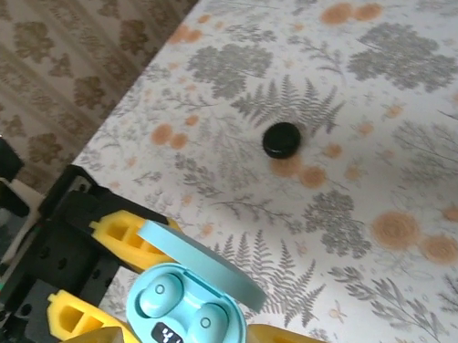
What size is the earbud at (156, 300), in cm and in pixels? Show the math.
True size ≈ 2.1 cm
Edge pixels: (144, 313), (178, 279)
Size in pixels = √((178 − 144)² + (313 − 279)²) = 48 px
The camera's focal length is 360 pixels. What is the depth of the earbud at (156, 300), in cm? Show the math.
Depth = focal length × true size ÷ size in pixels = 360 × 2.1 ÷ 48 = 15.8 cm
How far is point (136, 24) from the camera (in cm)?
69.5
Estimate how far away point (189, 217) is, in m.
0.49
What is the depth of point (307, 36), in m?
0.51
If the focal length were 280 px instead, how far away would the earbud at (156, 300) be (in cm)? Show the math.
Depth = focal length × true size ÷ size in pixels = 280 × 2.1 ÷ 48 = 12.2 cm
